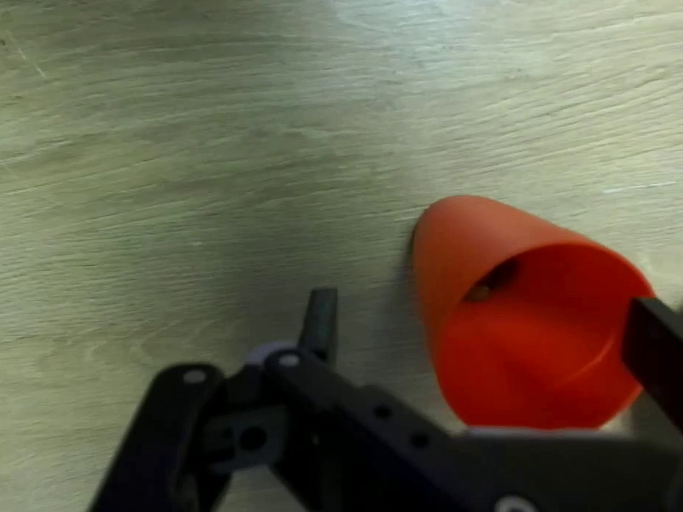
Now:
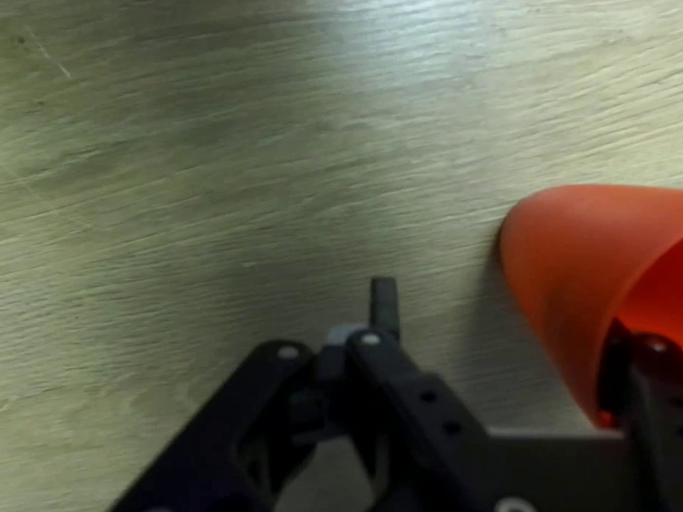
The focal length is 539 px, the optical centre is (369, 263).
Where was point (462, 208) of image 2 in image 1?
[379, 209]
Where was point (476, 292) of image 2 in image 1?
[389, 278]
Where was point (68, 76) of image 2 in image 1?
[43, 76]
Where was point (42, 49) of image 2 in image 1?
[21, 51]
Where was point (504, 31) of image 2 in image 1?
[422, 63]
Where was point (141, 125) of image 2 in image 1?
[106, 122]
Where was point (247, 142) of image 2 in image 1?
[198, 141]
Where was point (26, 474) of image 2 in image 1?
[2, 406]
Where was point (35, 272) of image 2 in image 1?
[12, 240]
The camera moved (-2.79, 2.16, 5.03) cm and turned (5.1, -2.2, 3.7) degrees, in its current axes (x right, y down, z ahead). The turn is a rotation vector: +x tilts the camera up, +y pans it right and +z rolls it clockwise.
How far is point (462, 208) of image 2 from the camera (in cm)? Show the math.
In image 1: (379, 209)
Lens distortion: small
With the camera's turn undone = (379, 209) rotated by (-5.1, 2.2, -3.7) degrees = (398, 256)
Shift in x = 398 − 462 = -64 px
Pixels from centre = 398 − 369 = 29 px
Depth = (focal length × move right − pixels from centre × move ahead) ÷ shift = (539 × (-2.79) − 29 × 5.03) ÷ (-64) = (-1503.81 − 145.87) ÷ (-64) = -1649.68 ÷ (-64) = 25.8 cm
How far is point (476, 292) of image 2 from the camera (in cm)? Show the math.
In image 1: (389, 278)
Lens distortion: small
With the camera's turn undone = (389, 278) rotated by (-5.1, 2.2, -3.7) degrees = (412, 324)
Shift in x = 412 − 476 = -64 px
Pixels from centre = 412 − 369 = 43 px
Depth = (focal length × move right − pixels from centre × move ahead) ÷ shift = (539 × (-2.79) − 43 × 5.03) ÷ (-64) = (-1503.81 − 216.29) ÷ (-64) = -1720.1 ÷ (-64) = 26.9 cm
